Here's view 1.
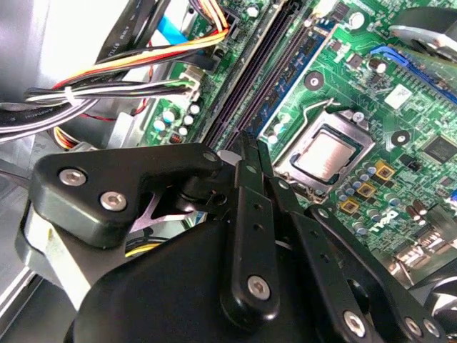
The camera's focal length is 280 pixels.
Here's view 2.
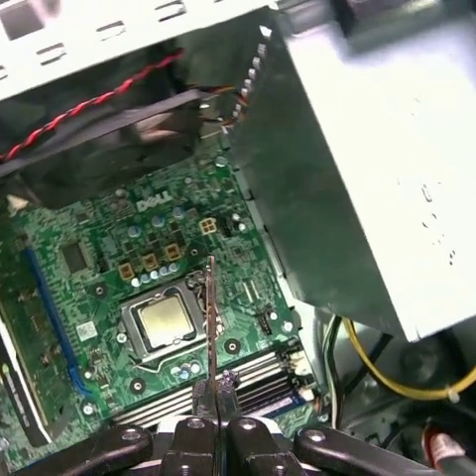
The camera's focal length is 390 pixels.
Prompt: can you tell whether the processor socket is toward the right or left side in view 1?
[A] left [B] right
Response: B

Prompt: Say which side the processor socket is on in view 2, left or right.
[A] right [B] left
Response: B

